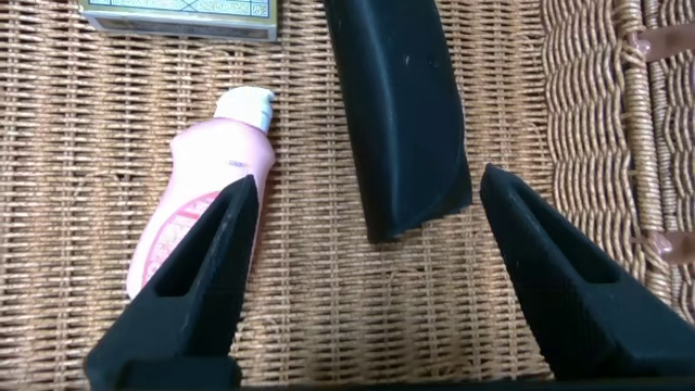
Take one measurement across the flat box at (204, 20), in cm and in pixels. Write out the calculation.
Real span ≈ 9.9 cm
Edges: (87, 20), (277, 20)
Span in the image = 277 − 87 = 190 px
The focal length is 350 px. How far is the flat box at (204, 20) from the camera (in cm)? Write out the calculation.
Depth = focal length × real span ÷ span in the image = 350 × 9.9 ÷ 190 = 18.2 cm
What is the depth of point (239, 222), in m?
0.108
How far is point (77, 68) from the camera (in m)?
0.190
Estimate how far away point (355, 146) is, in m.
0.193
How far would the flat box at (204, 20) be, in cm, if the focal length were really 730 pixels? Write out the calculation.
Depth = focal length × real span ÷ span in the image = 730 × 9.9 ÷ 190 = 38.0 cm
